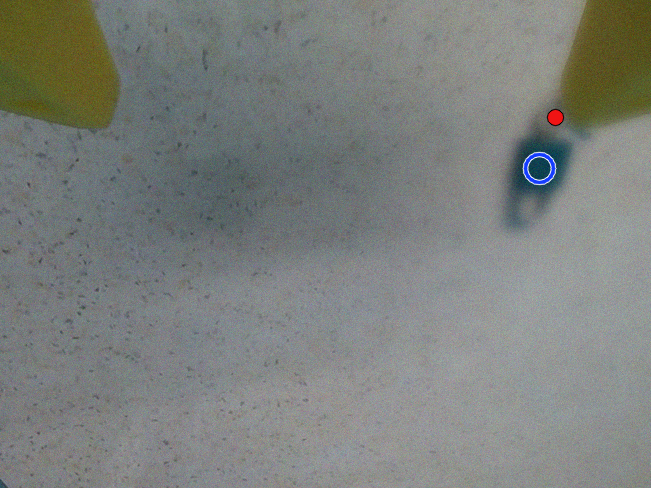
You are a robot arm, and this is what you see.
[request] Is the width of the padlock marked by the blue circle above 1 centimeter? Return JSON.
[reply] {"value": true}
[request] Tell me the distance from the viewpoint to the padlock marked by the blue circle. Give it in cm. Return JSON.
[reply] {"value_cm": 22.3}
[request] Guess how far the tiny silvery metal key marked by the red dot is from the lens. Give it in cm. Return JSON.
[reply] {"value_cm": 21.8}
